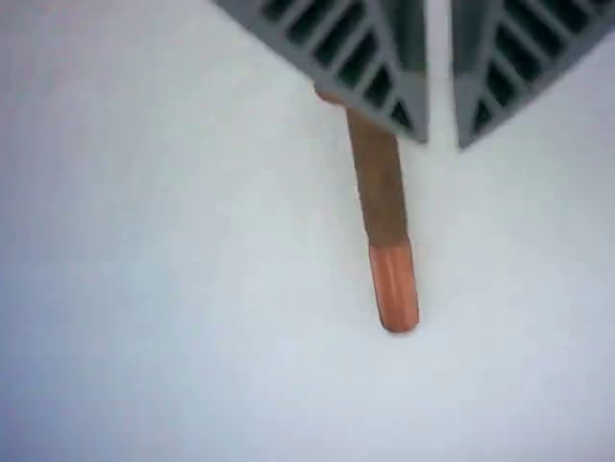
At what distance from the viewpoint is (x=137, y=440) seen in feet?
0.578

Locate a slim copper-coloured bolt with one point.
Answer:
[384,232]
